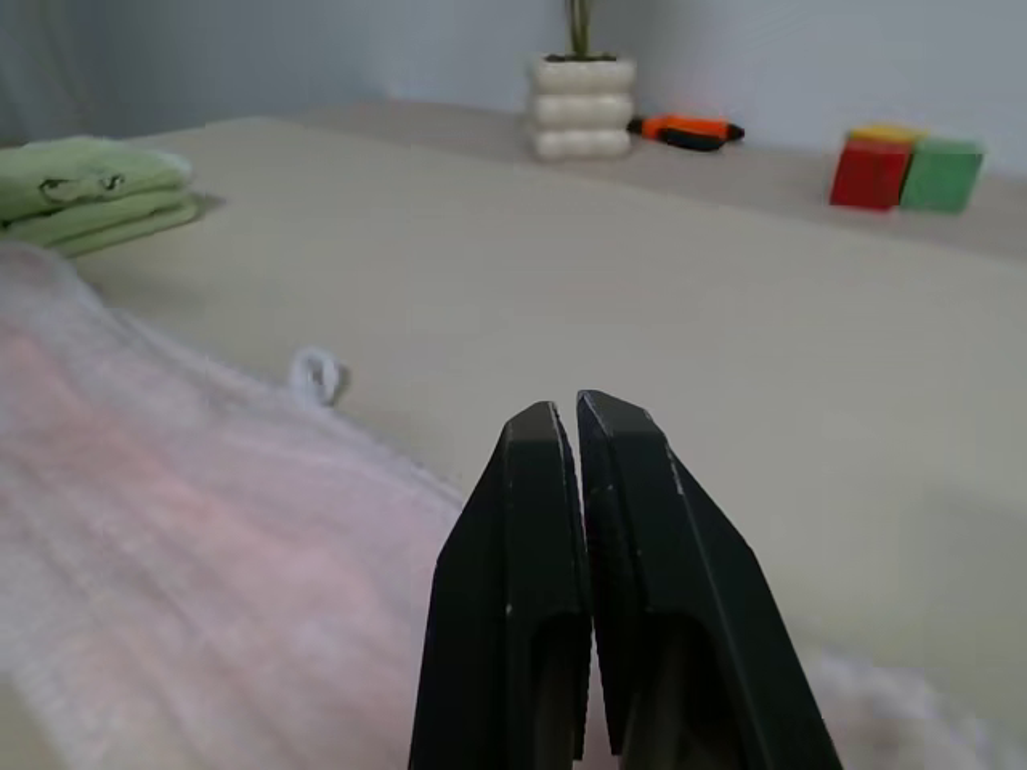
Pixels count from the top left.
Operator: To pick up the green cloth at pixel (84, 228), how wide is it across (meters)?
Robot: 0.026 m
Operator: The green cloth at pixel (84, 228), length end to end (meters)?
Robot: 0.105 m
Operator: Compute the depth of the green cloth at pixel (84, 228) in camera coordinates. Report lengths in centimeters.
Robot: 38.9 cm
